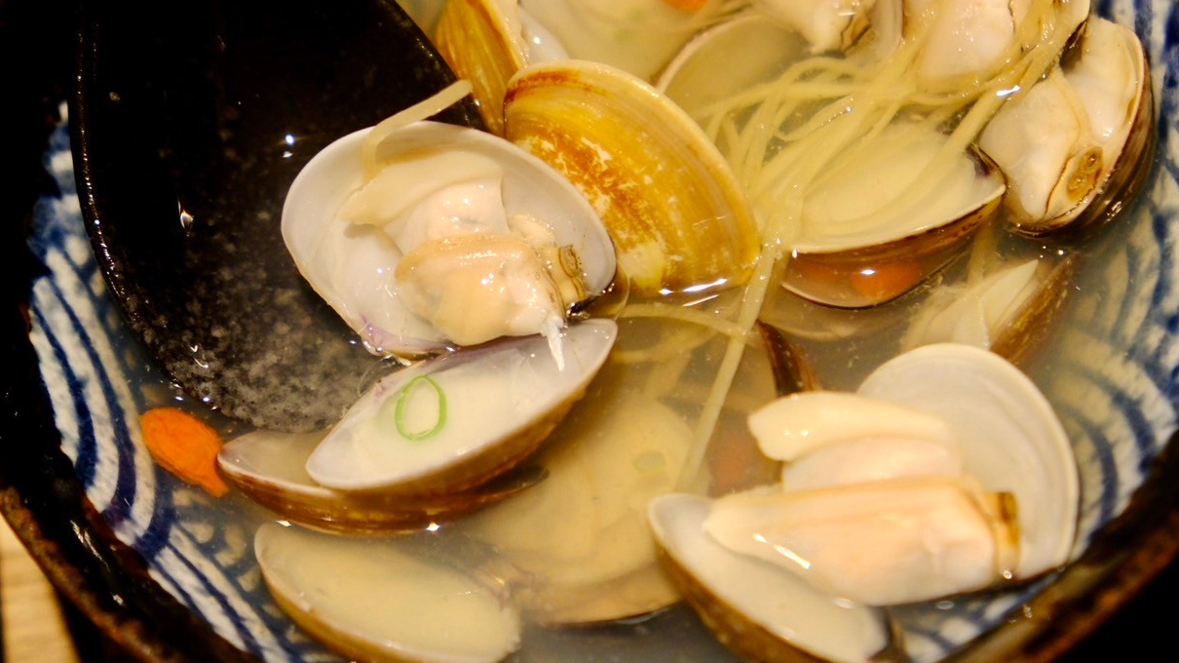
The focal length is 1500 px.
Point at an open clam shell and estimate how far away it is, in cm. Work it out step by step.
Position in the image: (378, 256)
Edge pixels: (286, 248), (589, 208)
Apparent size = sqrt((589 - 286)^2 + (248 - 208)^2) = 306 px
Actual size: about 3.8 cm
Distance from the camera = focal length * actual size / apparent size = 1500 * 3.8 / 306 = 18.6 cm
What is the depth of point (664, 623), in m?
0.169
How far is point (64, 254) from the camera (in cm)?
18.6
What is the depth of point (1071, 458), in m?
0.157
